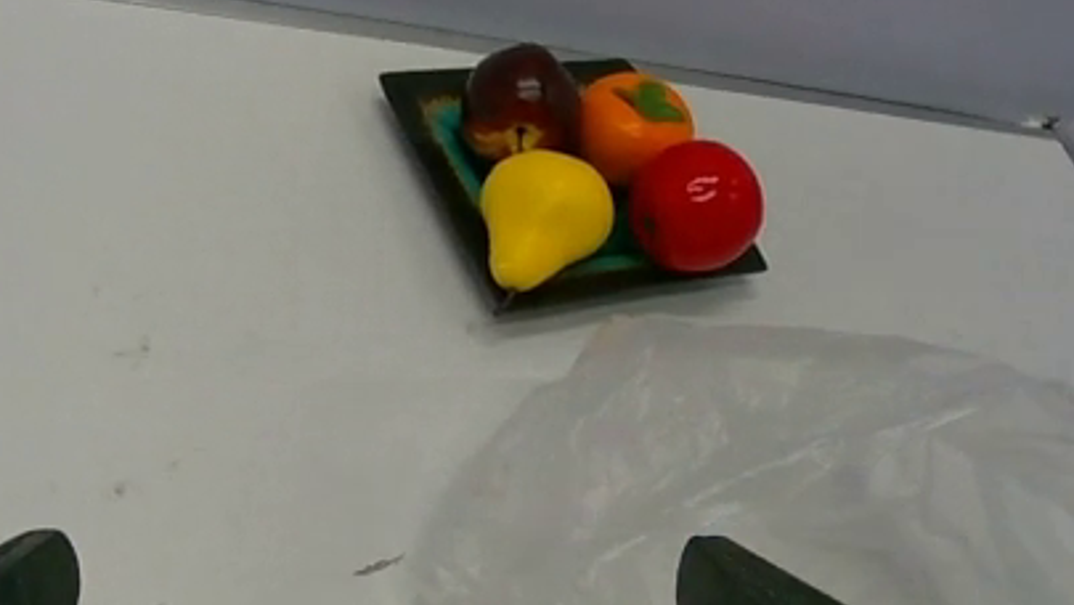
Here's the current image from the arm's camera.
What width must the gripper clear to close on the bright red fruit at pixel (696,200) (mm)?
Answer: Around 75 millimetres
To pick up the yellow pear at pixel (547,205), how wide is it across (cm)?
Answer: Around 7.4 centimetres
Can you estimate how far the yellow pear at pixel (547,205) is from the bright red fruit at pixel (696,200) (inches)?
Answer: Around 3.6 inches
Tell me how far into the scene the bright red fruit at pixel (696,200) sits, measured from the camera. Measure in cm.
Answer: Around 59.8 centimetres
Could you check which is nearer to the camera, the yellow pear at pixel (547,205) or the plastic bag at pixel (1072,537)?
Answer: The yellow pear
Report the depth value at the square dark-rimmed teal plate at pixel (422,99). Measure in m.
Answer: Around 0.661 metres
